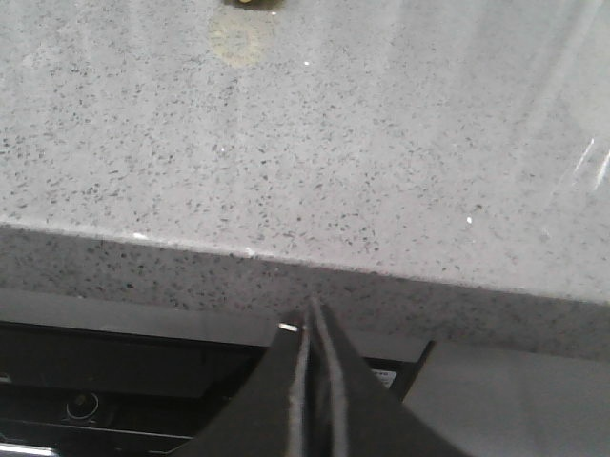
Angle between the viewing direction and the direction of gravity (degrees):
47 degrees
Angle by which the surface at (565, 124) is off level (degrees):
0 degrees
